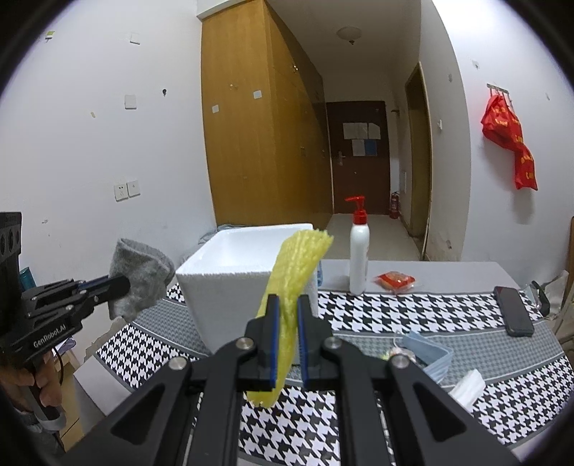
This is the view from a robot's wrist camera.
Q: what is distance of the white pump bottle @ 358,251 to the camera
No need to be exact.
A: 404mm
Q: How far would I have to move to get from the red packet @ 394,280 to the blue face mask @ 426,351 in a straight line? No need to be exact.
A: 211mm
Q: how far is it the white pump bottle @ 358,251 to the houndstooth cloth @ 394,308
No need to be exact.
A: 135mm
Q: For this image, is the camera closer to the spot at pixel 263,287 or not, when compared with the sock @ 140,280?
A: Nope
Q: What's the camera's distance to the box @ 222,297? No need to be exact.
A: 251mm
